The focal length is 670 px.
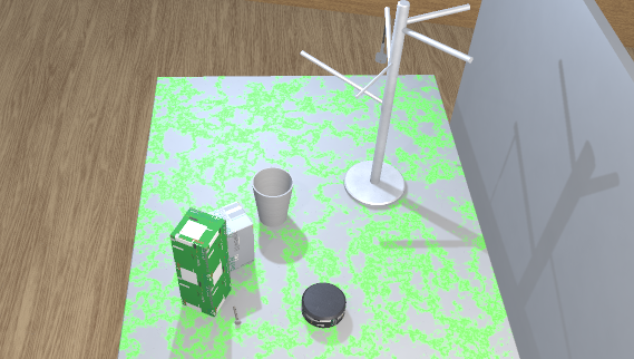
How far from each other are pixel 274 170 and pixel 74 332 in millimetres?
1246

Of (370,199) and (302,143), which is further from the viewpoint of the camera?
(302,143)

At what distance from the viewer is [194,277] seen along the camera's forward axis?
119.8 cm

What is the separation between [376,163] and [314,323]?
1.289 feet

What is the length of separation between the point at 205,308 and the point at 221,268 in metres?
0.10

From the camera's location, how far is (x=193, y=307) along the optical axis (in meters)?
1.28

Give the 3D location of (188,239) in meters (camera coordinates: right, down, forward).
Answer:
(-0.216, 0.101, 1.129)

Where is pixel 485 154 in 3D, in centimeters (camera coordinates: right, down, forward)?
(41.5, -6.2, 167.2)

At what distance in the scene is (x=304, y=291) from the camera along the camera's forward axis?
4.219 feet

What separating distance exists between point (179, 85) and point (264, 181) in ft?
1.56

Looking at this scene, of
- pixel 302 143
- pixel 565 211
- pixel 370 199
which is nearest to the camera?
pixel 565 211

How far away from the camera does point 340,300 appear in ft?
4.17

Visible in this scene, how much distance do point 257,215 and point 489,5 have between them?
75.3 centimetres

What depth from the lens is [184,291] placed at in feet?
4.10

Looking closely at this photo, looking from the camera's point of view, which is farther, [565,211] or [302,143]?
[302,143]

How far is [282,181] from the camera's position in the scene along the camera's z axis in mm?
1418

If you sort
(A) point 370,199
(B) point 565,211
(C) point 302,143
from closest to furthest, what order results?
(B) point 565,211 → (A) point 370,199 → (C) point 302,143

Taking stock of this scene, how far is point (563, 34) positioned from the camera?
48.86 inches

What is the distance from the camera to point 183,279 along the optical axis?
4.000 ft

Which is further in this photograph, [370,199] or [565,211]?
[370,199]

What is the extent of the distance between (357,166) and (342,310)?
403 millimetres

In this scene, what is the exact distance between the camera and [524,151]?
4.682 ft

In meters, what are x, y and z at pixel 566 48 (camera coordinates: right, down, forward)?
(0.450, -0.236, 1.228)
